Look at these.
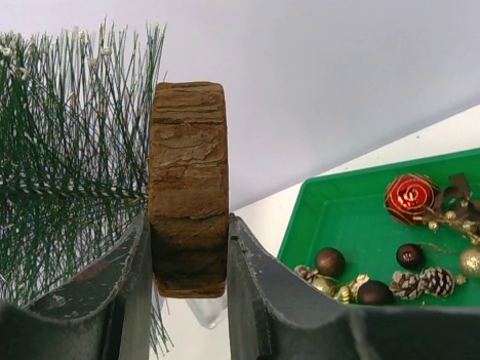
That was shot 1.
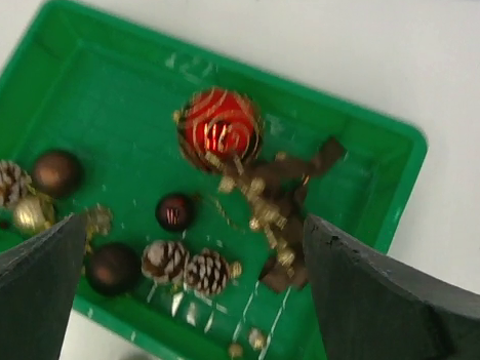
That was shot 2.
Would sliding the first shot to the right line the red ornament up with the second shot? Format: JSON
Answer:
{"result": "no"}
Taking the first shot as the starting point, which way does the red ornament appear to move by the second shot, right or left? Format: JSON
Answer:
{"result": "left"}
